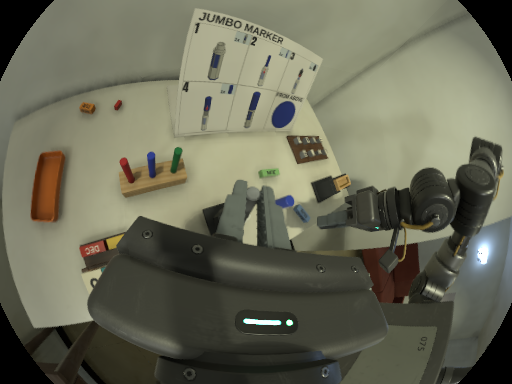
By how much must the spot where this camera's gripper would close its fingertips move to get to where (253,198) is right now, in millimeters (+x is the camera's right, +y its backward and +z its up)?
(1, 11, -5)

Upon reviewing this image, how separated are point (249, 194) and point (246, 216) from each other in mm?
45

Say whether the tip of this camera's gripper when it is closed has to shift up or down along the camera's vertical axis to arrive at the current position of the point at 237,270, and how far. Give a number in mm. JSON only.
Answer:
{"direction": "down", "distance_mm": 27}

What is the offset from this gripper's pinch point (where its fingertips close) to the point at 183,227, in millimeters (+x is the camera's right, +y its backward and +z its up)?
(-151, -178, -75)

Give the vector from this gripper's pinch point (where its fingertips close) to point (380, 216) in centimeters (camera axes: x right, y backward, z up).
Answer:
(18.7, -4.7, -3.6)

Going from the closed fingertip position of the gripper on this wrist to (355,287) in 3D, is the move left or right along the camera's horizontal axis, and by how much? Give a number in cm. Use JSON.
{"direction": "right", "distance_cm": 4.6}

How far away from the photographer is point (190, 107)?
328 mm

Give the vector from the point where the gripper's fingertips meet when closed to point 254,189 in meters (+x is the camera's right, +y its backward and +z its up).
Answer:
(0.002, 0.007, 0.003)

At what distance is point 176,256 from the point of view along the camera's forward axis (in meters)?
0.050

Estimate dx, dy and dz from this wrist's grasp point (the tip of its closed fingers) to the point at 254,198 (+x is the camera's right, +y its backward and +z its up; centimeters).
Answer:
(0.2, 1.1, -0.5)

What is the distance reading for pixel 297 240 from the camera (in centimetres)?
131.7

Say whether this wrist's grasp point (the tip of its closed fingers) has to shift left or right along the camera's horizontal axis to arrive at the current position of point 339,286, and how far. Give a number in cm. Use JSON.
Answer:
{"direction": "right", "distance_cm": 3.7}

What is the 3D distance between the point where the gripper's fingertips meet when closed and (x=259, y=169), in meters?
0.331

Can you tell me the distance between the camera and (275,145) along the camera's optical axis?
0.538 m

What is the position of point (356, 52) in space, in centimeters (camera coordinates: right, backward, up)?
(43.3, -45.2, 60.0)

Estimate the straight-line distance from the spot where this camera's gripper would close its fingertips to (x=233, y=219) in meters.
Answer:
0.060

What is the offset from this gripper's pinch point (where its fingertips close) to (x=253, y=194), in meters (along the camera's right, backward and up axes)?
(0.001, 0.010, -0.002)

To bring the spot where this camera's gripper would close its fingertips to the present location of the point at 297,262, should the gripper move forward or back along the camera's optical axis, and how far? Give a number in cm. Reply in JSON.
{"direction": "back", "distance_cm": 9.0}
